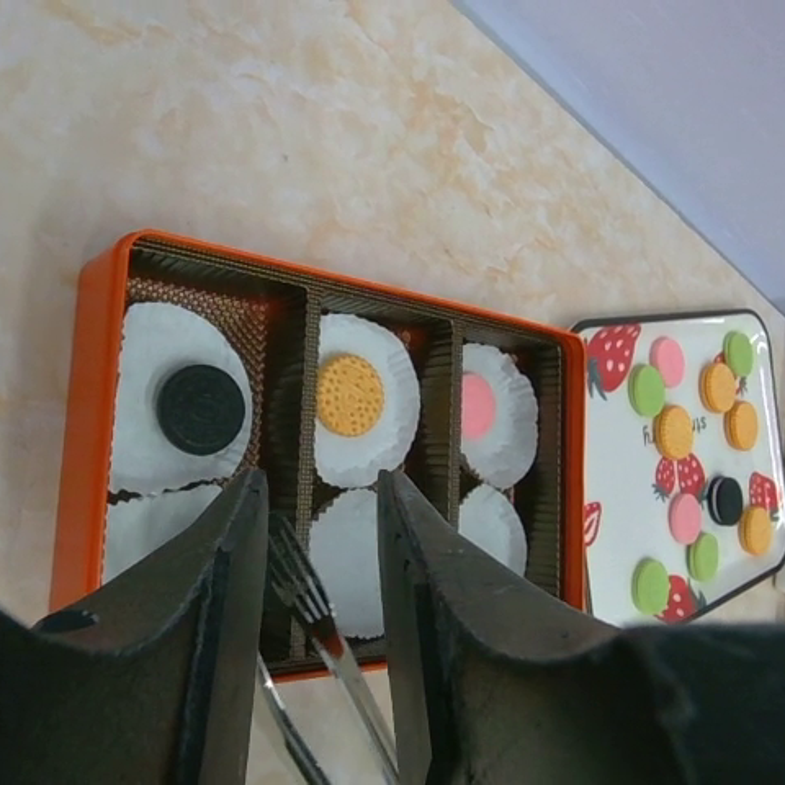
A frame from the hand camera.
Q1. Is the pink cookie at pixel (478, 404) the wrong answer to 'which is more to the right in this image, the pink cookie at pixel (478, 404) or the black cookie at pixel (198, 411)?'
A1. no

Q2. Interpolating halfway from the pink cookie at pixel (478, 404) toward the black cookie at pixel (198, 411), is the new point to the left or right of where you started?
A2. left

